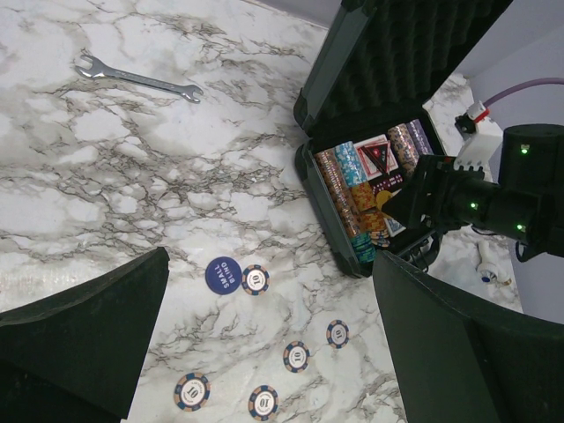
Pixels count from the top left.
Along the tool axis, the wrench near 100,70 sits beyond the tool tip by 13 inches.
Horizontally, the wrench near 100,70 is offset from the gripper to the left.
